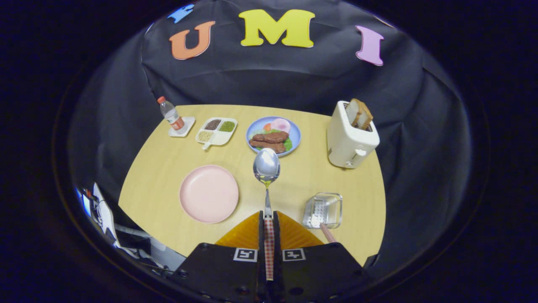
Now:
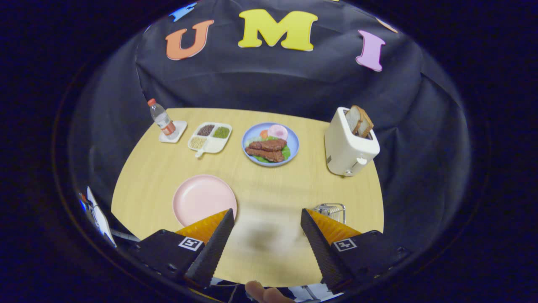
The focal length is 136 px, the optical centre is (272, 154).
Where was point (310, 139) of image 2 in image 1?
[312, 132]
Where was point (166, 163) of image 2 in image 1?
[174, 155]
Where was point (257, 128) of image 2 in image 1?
[261, 122]
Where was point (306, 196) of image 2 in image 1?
[306, 186]
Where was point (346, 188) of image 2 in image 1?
[347, 181]
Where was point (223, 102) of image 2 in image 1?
[229, 98]
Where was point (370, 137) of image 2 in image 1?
[370, 129]
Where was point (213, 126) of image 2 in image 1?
[220, 121]
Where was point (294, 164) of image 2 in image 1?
[295, 155]
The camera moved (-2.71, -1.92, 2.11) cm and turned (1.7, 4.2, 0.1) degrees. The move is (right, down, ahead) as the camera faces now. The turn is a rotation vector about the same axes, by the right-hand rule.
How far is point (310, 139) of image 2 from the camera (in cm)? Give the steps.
In image 1: (312, 132)
Lens distortion: small
Corrected for the turn = (312, 132) rotated by (-1.7, -4.2, -0.1) degrees = (301, 136)
Shift in x = 301 - 310 = -9 px, too small to triangulate
Depth ≈ 53.3 cm
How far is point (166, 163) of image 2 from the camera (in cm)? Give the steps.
In image 1: (174, 155)
Lens distortion: too large to triangulate
Depth ≈ 41.6 cm
